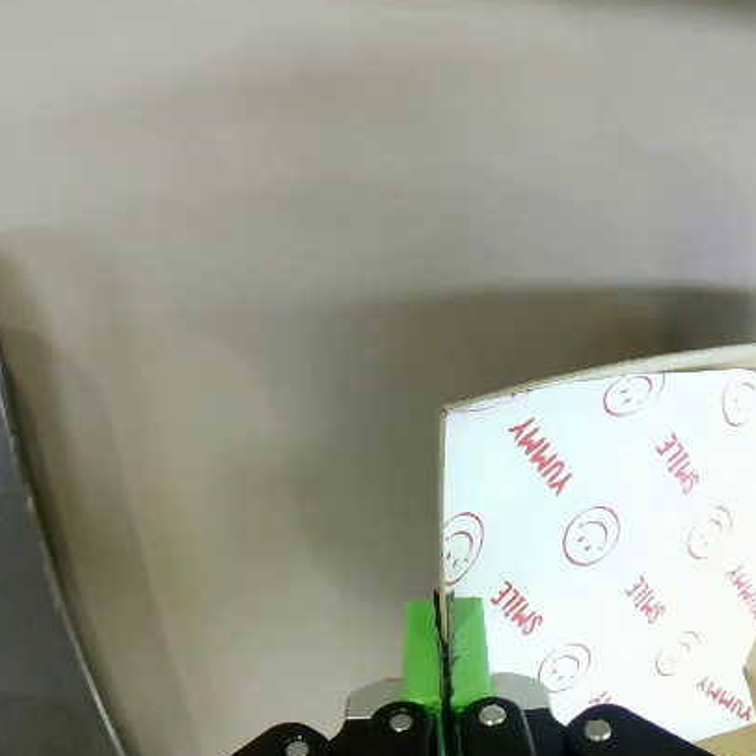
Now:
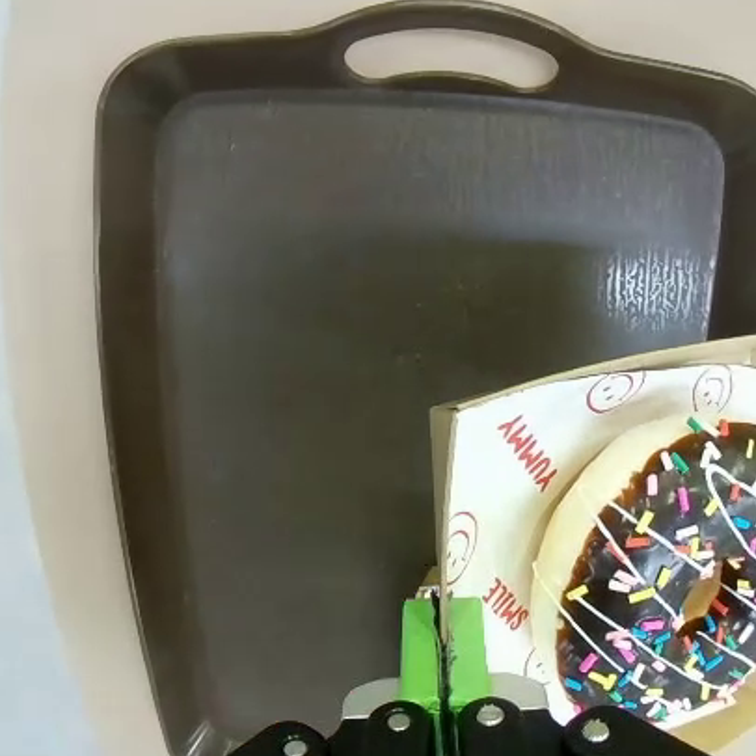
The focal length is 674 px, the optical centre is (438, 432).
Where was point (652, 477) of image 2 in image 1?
moved
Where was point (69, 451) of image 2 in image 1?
out of view
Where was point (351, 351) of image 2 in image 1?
out of view
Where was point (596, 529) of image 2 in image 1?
moved
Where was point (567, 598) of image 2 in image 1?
moved
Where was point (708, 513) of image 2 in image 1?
moved
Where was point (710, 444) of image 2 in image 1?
moved
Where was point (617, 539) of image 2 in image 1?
moved
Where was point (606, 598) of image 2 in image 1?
moved
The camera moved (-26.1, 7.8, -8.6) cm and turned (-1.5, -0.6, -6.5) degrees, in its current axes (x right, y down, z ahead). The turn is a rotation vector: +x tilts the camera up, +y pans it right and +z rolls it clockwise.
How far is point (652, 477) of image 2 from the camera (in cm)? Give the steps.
Match in image 1: it moved, so can't triangulate
Depth by eye ≈ 14.8 cm
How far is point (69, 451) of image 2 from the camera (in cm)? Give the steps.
Match in image 1: out of view, so can't triangulate
Depth by eye ≈ 30.4 cm
